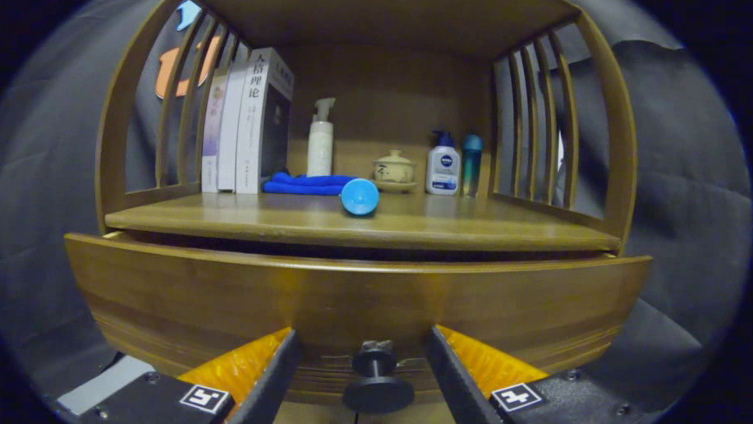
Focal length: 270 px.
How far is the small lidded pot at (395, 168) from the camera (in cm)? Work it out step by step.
Real size ≈ 7.4 cm
Edge pixels: (372, 172), (414, 170)
Size in the image = √((414 − 372)² + (172 − 170)²) = 42 px
Depth = focal length × real size ÷ size in the image = 270 × 7.4 ÷ 42 = 47.6 cm
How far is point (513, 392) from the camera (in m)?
0.06
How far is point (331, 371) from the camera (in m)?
0.15
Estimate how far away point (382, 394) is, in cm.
10.6
